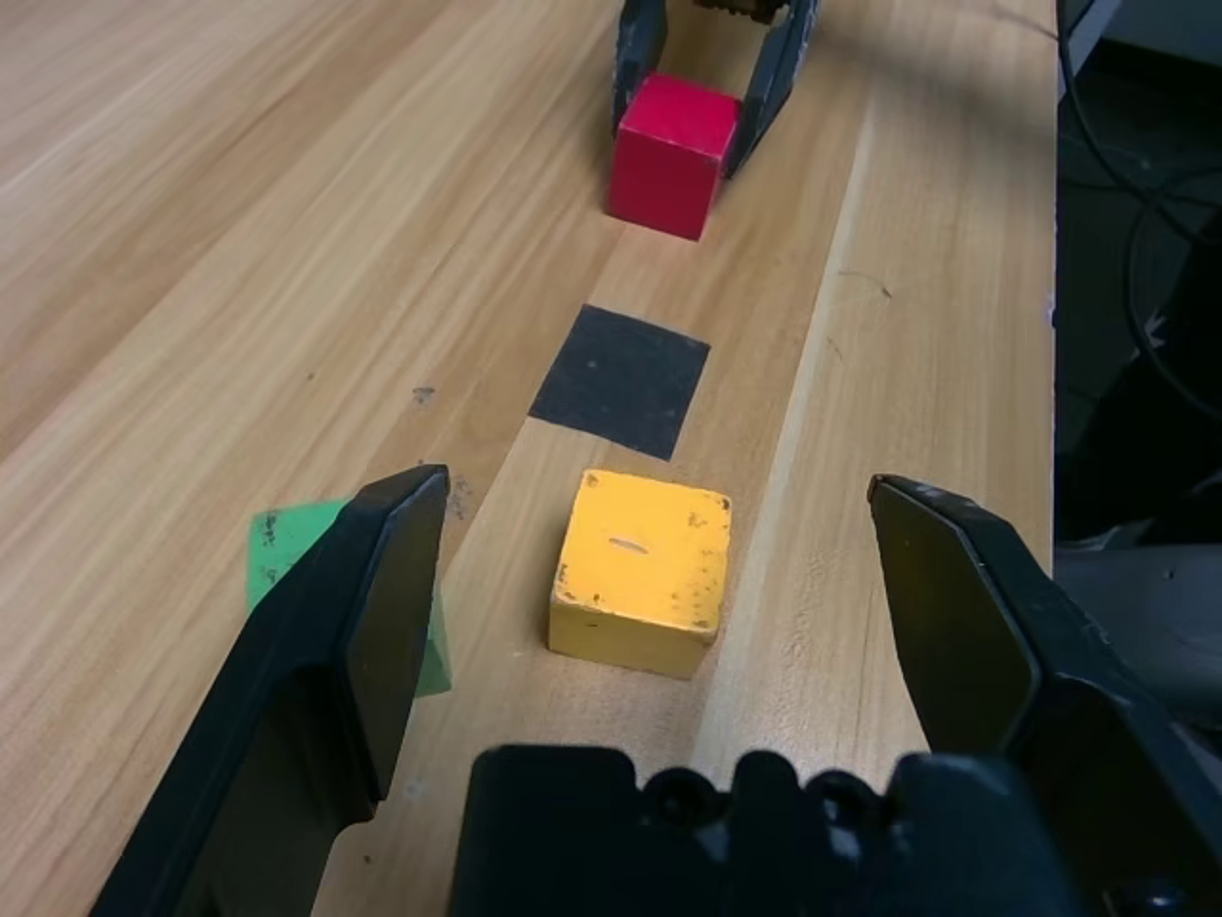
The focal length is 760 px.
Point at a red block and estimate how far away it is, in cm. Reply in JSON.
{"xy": [676, 128], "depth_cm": 27.4}
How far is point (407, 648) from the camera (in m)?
0.10
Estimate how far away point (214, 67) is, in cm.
33.7
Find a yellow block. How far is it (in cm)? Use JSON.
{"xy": [638, 587], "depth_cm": 17.4}
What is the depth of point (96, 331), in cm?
25.0
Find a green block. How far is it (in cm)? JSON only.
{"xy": [281, 533], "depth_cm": 17.1}
